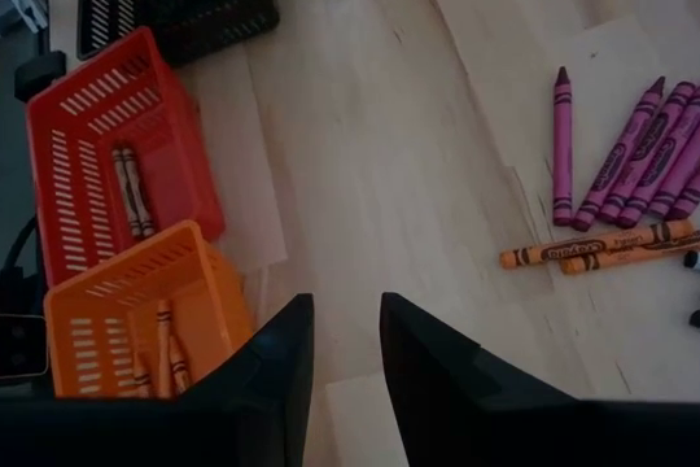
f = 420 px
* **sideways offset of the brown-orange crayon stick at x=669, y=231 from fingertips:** 16.1 cm to the right.
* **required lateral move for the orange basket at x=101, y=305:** Left.
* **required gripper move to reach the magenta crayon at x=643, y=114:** 16.5 cm to the right; 3.8 cm up; 13.1 cm forward.
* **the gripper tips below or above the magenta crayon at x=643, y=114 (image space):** Below.
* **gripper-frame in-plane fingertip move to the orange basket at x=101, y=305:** 14.4 cm to the left; 8.3 cm down.
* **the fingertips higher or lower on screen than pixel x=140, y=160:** Lower.
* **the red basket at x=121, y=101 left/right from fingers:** 15.2 cm to the left.
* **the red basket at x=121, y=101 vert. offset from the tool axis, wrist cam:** 3.9 cm up.
